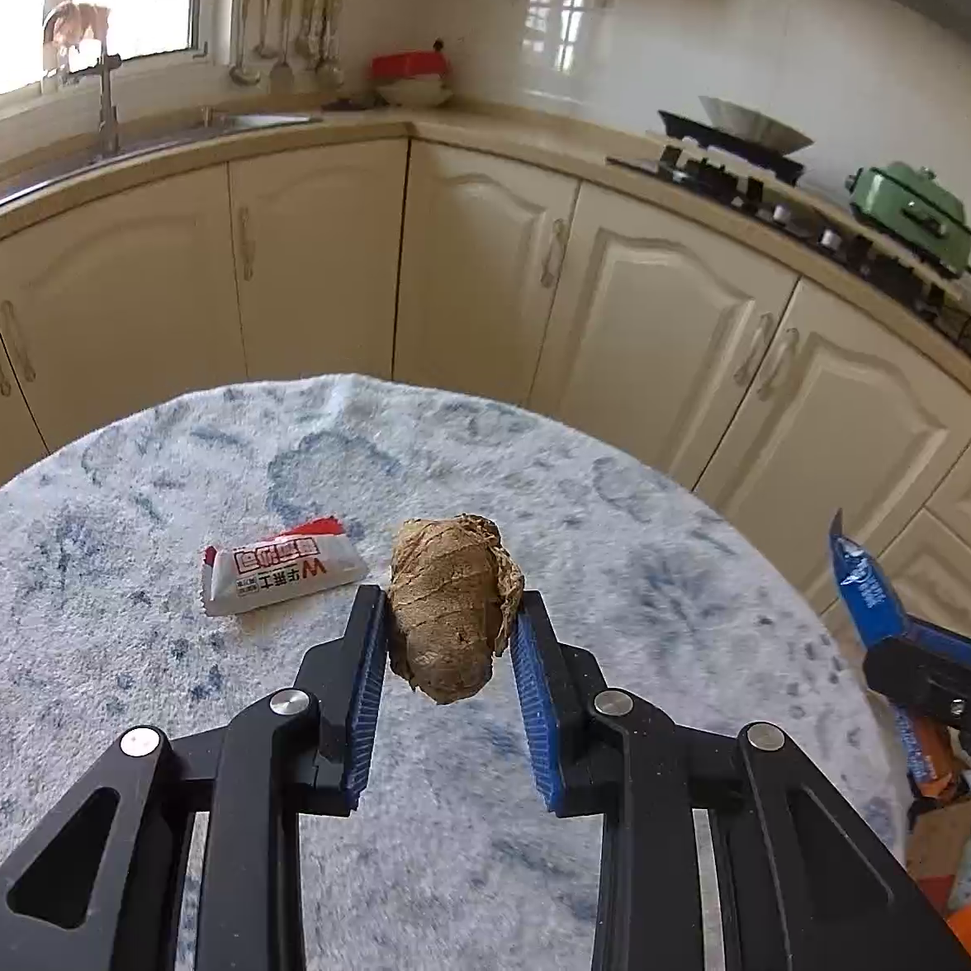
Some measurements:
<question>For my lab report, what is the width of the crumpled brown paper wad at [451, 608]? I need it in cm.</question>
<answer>2.7 cm</answer>
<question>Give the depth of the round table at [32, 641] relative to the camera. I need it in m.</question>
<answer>0.174 m</answer>
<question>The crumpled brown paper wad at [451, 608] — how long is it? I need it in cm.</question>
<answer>4.3 cm</answer>
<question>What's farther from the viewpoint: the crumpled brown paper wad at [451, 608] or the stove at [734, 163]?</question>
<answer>The stove</answer>
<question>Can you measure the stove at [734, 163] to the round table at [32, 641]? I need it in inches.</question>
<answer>40.1 in</answer>
